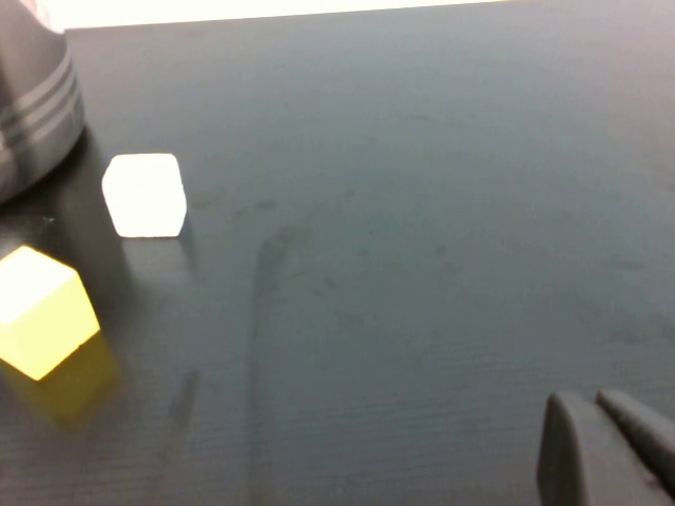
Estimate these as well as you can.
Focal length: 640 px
the white block @ (x=146, y=194) distance from viewpoint (centimeters):
36.1
3D distance between the yellow block @ (x=42, y=310) and the white block @ (x=146, y=194) (centimeters):
9.7
front-most of the black counter @ (x=422, y=211), pixel (x=201, y=463):
pixel (x=201, y=463)
pixel (x=151, y=388)–the black counter @ (x=422, y=211) distance (centimeters):
19.0
distance camera to pixel (x=510, y=404) (centimeters):
28.5
the yellow block @ (x=42, y=310) range from camera (centimeters):
29.0
depth at pixel (x=151, y=388) (centimeters):
29.8
